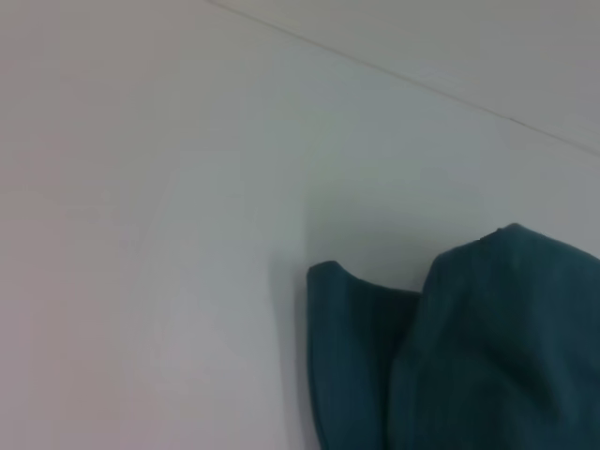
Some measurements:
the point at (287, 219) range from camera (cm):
26
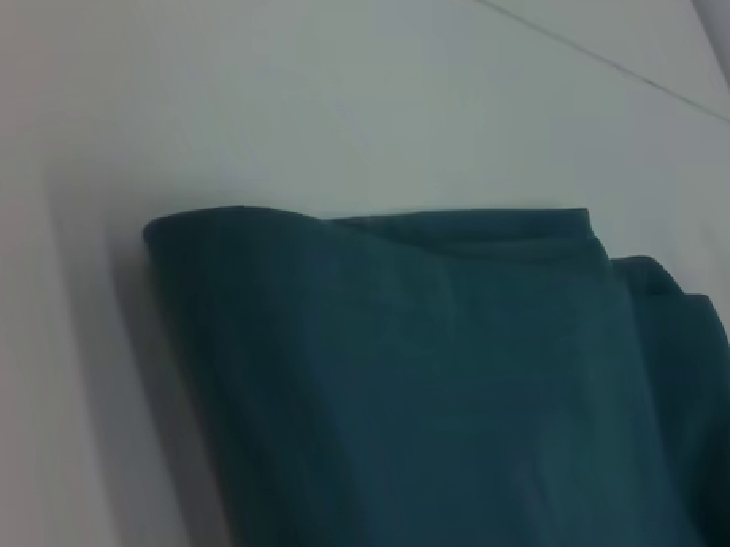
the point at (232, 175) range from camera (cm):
29
